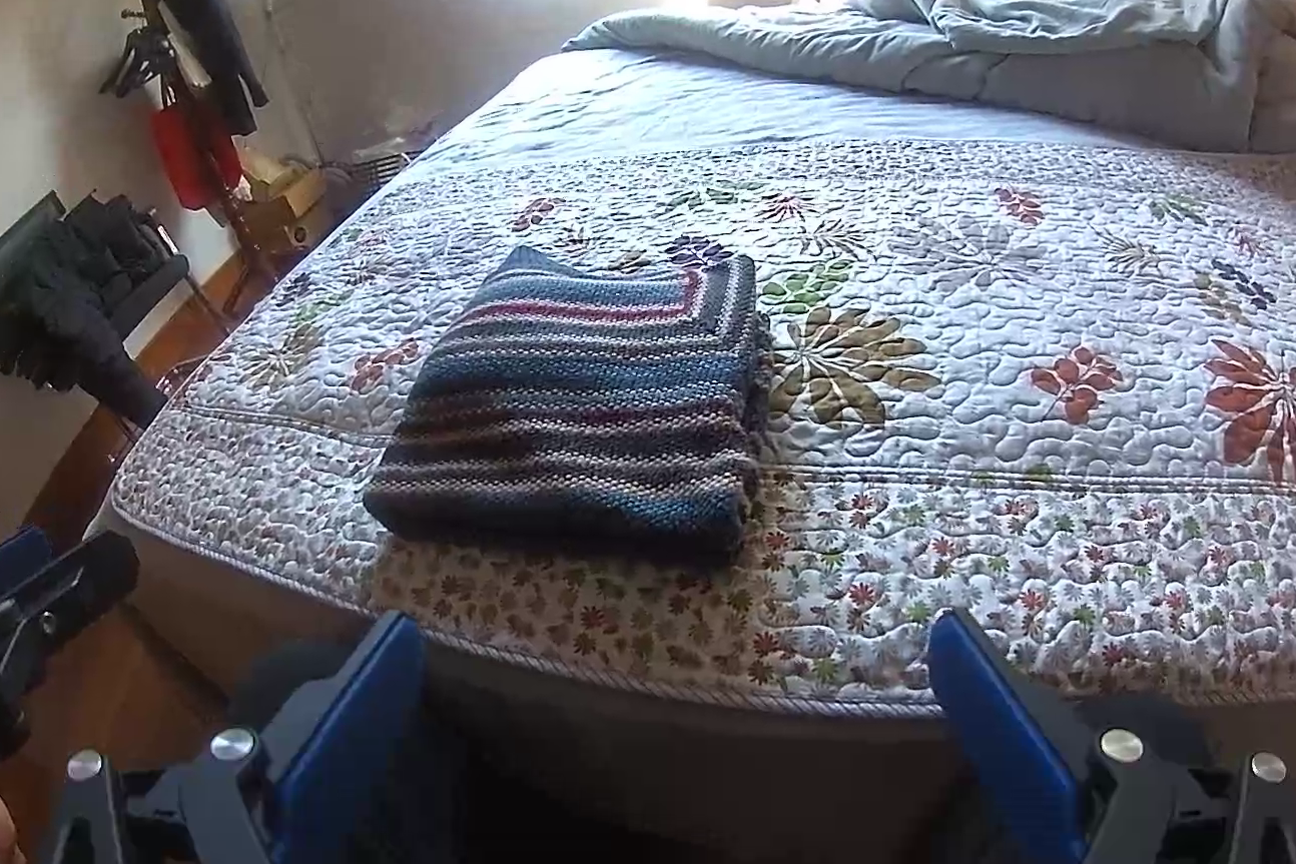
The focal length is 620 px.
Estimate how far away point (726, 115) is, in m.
0.998
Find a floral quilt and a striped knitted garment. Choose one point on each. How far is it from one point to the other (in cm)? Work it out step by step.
Floral quilt: at (1126, 413), depth ≈ 36.0 cm
Striped knitted garment: at (575, 423), depth ≈ 36.7 cm
Offset across the image ≈ 38.7 cm
Depth offset = 36.7 − 36.0 = 0.7 cm
Straight-line distance = √(offset across the image² + depth offset²) = √(38.7² + 0.7²) = 38.7 cm
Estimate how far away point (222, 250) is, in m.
1.912
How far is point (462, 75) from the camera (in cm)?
207.0
